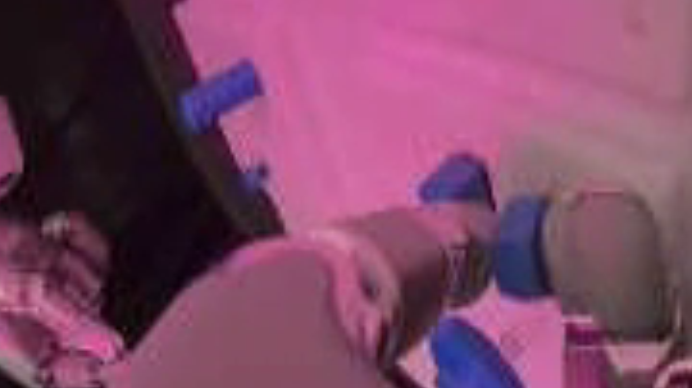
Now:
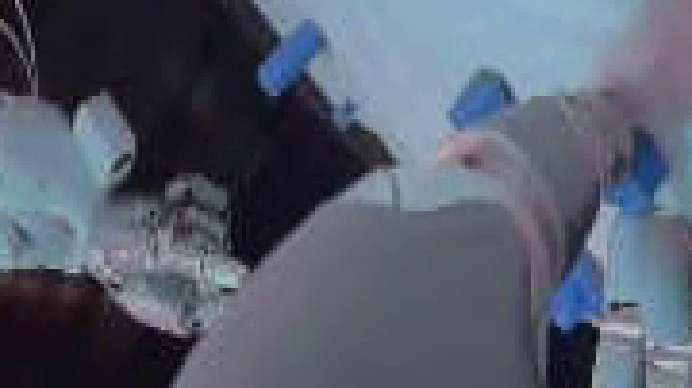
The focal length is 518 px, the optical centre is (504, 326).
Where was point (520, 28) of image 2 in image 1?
[525, 115]
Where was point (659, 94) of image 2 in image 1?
[671, 209]
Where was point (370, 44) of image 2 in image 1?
[314, 105]
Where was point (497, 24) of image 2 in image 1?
[496, 106]
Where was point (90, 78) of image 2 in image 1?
out of view
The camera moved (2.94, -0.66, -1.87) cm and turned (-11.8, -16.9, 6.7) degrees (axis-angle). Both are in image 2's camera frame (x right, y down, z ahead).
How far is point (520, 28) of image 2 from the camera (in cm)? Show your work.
Same point in image 1: (525, 115)
Lens distortion: too large to triangulate
Depth by eye ≈ 12.8 cm
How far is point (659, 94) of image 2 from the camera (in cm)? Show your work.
Same point in image 1: (671, 209)
Lens distortion: too large to triangulate
Depth by eye ≈ 11.0 cm
